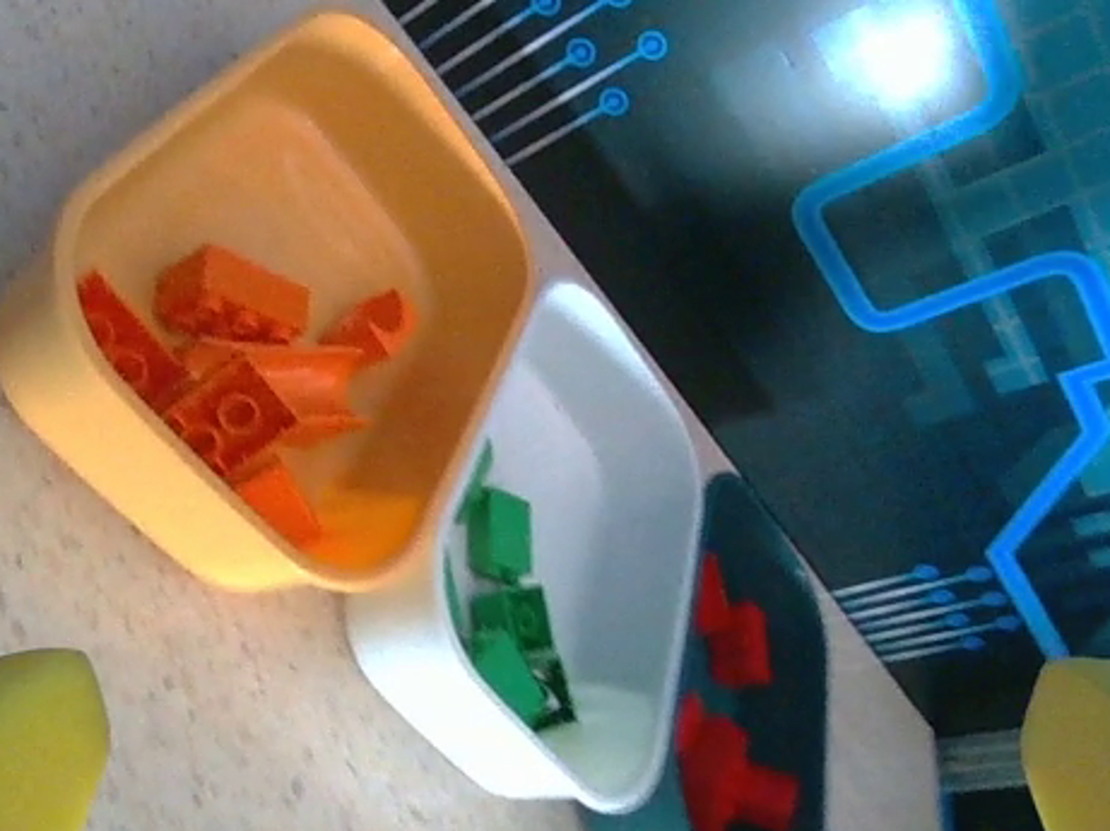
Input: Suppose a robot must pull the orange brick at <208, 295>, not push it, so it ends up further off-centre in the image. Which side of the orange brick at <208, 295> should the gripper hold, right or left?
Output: left
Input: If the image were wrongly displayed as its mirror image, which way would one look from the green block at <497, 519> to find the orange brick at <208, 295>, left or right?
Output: right
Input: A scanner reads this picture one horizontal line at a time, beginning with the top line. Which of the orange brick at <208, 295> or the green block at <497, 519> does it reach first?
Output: the orange brick
